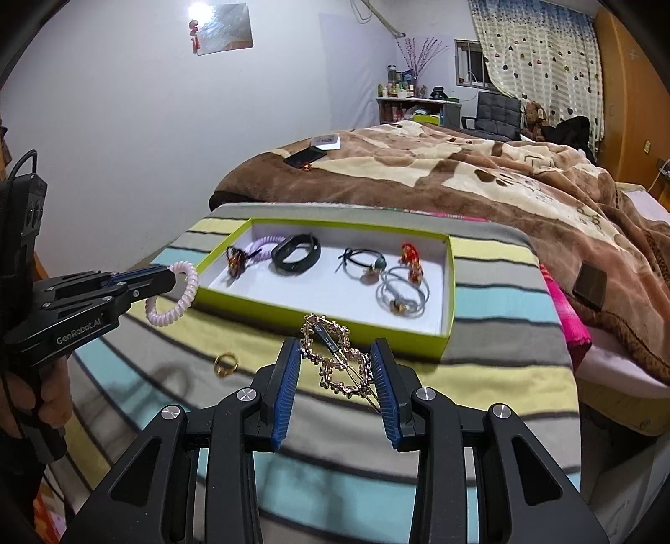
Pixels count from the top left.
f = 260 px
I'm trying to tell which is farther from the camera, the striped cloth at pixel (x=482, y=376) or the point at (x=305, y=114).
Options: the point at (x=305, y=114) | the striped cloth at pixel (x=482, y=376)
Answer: the point at (x=305, y=114)
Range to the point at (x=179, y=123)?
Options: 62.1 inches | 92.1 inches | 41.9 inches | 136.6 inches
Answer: 41.9 inches
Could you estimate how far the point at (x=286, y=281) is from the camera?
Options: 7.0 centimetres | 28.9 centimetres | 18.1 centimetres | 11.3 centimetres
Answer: 28.9 centimetres
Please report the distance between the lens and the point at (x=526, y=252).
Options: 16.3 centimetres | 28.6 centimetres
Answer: 28.6 centimetres
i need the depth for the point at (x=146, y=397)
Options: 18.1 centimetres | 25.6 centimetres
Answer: 18.1 centimetres
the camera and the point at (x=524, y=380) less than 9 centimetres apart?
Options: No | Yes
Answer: No
